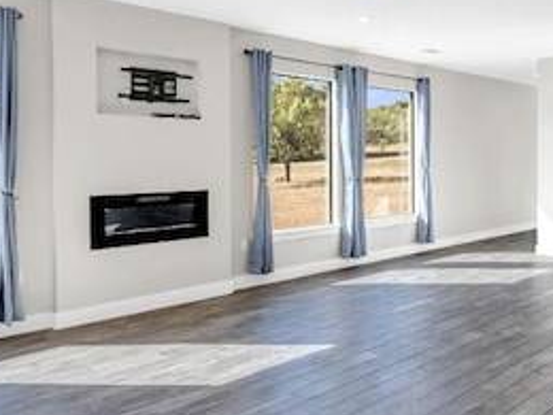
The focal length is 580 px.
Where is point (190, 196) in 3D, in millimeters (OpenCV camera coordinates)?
(-758, -128, 6004)

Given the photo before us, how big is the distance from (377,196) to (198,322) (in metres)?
3.49

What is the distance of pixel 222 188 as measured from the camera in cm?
623

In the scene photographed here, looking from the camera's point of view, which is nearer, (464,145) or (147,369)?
(147,369)

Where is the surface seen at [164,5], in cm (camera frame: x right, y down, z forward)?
(-95, -184, 548)

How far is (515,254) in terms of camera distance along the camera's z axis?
754cm

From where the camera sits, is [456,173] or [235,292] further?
[456,173]

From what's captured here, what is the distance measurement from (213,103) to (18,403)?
3.19 metres

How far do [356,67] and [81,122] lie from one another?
3305mm

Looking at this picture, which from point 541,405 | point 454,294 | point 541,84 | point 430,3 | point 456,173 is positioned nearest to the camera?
point 541,405

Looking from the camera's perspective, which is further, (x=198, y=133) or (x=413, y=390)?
(x=198, y=133)

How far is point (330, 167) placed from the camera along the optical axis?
7348 millimetres

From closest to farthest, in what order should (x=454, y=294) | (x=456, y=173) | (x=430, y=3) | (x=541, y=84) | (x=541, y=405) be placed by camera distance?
1. (x=541, y=405)
2. (x=430, y=3)
3. (x=454, y=294)
4. (x=541, y=84)
5. (x=456, y=173)

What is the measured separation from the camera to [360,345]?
4359 mm

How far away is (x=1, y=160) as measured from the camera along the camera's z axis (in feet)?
16.6

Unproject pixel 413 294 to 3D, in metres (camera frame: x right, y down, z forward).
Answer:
(1.39, 0.86, 5.73)

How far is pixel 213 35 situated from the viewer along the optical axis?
6.01 meters

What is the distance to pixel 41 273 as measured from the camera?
5403 mm

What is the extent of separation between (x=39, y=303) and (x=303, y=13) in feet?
11.0

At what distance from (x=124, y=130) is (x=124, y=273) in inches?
50.3

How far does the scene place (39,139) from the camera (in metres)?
5.28

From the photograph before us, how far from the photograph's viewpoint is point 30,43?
5.19 metres

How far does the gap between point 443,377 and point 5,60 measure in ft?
13.2
